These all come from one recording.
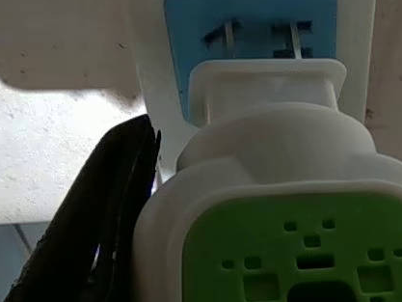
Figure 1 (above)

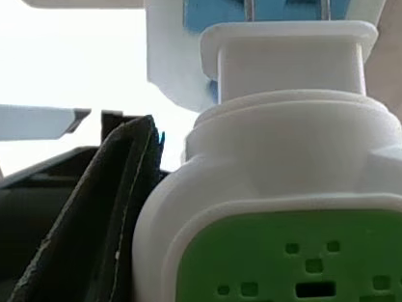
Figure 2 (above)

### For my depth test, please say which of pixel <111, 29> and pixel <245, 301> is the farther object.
Pixel <111, 29> is further.

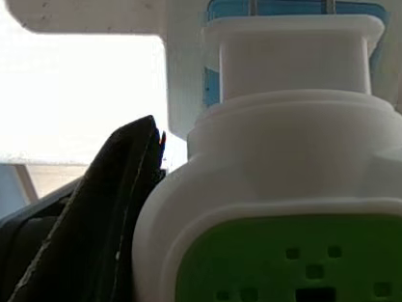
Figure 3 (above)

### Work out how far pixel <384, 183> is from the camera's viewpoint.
0.079 meters.

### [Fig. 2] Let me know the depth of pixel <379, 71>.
About 0.185 meters.

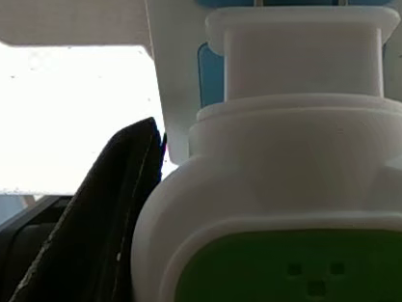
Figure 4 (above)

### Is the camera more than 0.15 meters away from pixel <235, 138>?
no

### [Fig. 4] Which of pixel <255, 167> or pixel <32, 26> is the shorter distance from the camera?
Closer: pixel <255, 167>

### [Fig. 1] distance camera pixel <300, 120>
Estimated at 0.097 meters.

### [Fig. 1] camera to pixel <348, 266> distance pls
It's roughly 0.078 meters from the lens.

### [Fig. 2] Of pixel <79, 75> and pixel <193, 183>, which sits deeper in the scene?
Pixel <79, 75> is the farther one.

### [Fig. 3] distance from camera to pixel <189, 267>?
Looks like 0.076 meters.

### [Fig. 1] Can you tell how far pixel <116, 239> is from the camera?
About 0.094 meters.

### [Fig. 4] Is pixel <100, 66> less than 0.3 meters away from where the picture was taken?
yes

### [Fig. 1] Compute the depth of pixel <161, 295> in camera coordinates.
It's about 0.081 meters away.

